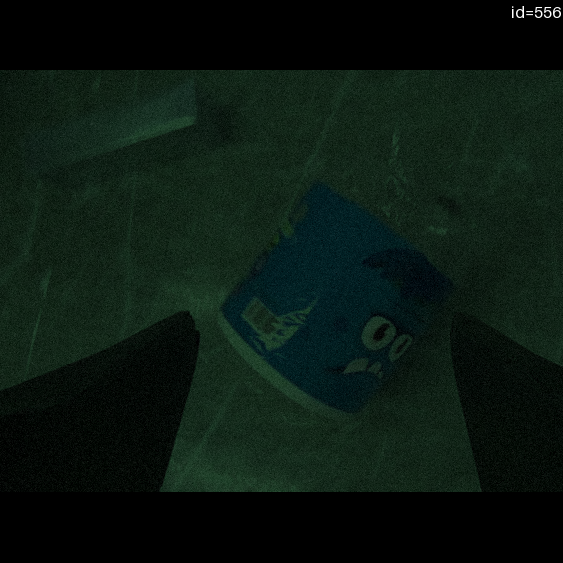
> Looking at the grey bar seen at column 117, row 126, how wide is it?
Approx. 5.4 centimetres.
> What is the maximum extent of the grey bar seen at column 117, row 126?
Approx. 18.0 centimetres.
